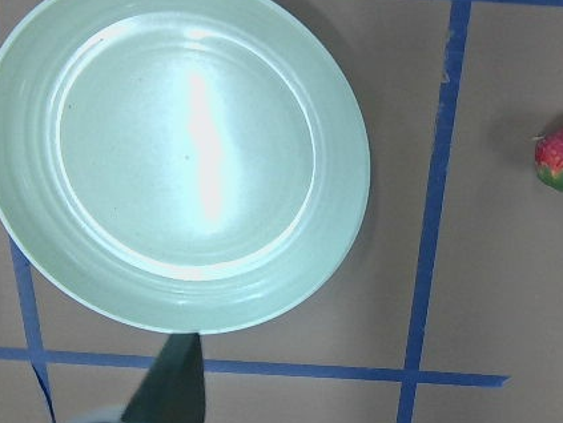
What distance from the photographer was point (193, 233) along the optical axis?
357 mm

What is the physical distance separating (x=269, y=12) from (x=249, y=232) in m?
0.123

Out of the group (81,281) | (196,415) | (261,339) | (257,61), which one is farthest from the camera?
(261,339)

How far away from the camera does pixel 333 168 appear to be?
325 millimetres

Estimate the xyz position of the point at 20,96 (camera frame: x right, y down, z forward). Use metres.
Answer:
(-0.130, -0.058, 0.323)

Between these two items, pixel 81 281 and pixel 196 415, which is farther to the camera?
pixel 81 281

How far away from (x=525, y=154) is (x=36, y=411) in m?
0.354

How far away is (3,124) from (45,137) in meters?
0.021

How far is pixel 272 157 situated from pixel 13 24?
5.71 inches

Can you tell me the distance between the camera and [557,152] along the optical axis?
0.299 metres

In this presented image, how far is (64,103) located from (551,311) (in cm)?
30.0

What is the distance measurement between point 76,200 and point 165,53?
98 mm

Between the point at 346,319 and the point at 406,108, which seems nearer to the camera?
the point at 406,108

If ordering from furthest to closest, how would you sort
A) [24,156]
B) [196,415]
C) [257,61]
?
[24,156], [257,61], [196,415]

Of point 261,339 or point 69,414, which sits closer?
point 261,339

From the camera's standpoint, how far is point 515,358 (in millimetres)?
381

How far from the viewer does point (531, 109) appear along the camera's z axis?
31.5 cm

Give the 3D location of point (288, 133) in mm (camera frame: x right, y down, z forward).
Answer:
(4, -41, 327)

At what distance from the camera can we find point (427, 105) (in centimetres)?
31.9

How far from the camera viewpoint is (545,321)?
368mm

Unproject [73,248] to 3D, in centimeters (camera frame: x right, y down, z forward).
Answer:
(-11.5, 2.0, 36.0)

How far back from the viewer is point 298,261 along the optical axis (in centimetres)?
34.8

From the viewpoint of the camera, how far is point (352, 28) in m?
0.307
